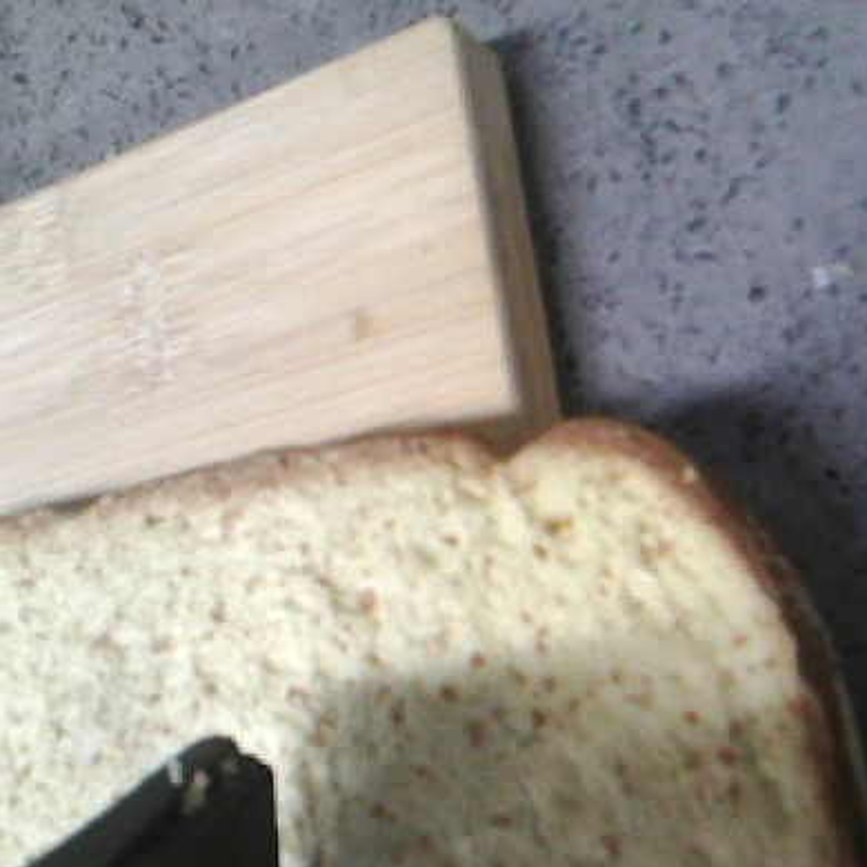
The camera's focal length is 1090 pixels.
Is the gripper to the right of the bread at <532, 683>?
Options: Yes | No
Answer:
Yes
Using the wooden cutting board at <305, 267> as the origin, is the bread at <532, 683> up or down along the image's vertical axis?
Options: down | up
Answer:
down
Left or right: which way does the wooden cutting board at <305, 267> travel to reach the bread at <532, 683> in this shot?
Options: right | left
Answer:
right
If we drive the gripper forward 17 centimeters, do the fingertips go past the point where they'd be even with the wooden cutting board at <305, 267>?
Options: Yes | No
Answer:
Yes
